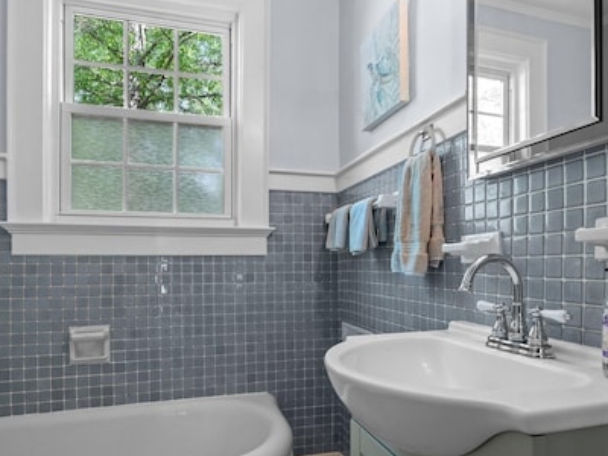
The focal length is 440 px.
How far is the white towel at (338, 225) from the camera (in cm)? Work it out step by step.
Endpoints: (339, 207), (335, 251)
Physical span ≈ 19.9 cm
Span in the image = sqrt((339 - 335)^2 + (251 - 207)^2) = 44 px
Distance = focal length * physical span / span in the image = 440 * 19.9 / 44 = 199.0 cm
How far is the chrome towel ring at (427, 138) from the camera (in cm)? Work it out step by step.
Endpoints: (407, 153), (446, 137)
Physical span ≈ 14.2 cm
Span in the image = sqrt((446 - 407)^2 + (153 - 137)^2) = 42 px
Distance = focal length * physical span / span in the image = 440 * 14.2 / 42 = 148.8 cm
